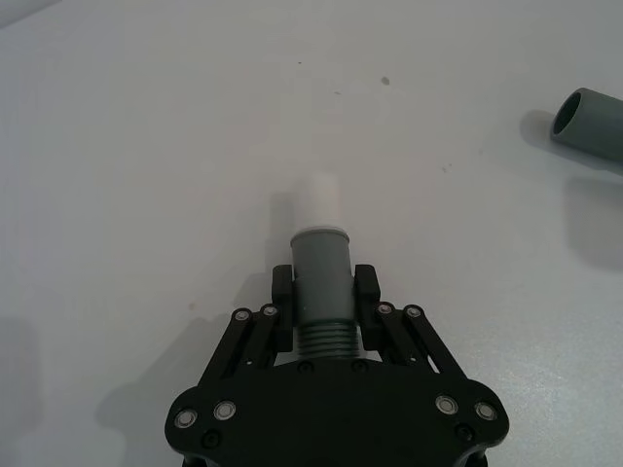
Operator: What is the Euclidean distance between the grey cuff near (x=321, y=257) and the white spigot near (x=317, y=198)? Measure in centimetres. Just the number.
Robot: 2.7
Operator: Estimate, in the real 3D scene, the distance from the surface at (x=586, y=283) to the surface at (x=472, y=168). Measure in centimetres. Just the number.
Robot: 8.1
Operator: Measure how far the surface at (x=397, y=19) and the surface at (x=404, y=430) are from each other. Measure in centimetres. Just the number.
Robot: 23.3
